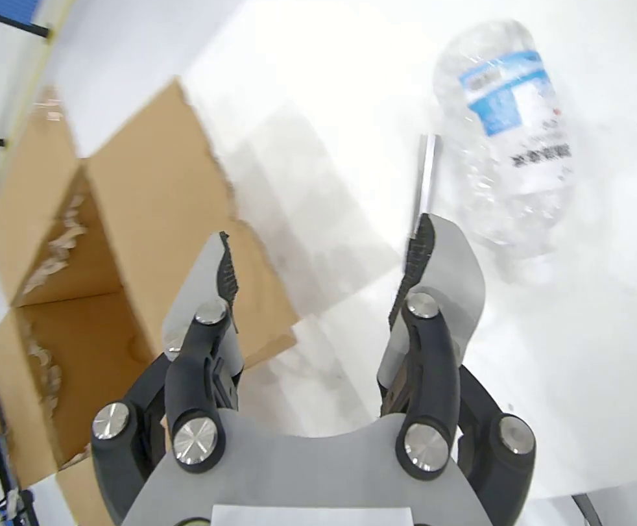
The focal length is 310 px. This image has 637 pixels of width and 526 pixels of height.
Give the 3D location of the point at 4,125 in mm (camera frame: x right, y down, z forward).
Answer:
(-3025, -1297, 2691)

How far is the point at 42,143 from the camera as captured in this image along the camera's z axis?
302mm

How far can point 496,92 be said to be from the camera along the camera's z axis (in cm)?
18.3

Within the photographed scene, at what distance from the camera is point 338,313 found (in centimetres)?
34.2

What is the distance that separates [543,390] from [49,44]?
3.460 meters

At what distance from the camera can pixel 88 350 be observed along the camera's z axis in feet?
1.513

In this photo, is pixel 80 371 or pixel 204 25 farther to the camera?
pixel 204 25

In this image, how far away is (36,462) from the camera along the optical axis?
1.319 ft

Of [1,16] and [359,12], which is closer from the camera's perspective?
[359,12]

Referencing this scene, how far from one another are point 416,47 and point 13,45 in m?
3.485

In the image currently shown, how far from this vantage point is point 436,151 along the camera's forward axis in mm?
258

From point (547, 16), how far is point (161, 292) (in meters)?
0.375

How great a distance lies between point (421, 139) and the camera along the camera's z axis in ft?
0.879

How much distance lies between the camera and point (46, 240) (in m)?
0.337

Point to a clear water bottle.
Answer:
(506, 158)

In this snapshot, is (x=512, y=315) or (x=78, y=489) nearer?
(x=512, y=315)

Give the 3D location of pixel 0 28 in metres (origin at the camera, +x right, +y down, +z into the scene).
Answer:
(-2.417, -1.746, 1.966)

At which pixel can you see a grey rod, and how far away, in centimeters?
[426, 176], 26.1 centimeters

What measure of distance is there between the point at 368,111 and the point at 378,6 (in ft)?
0.345
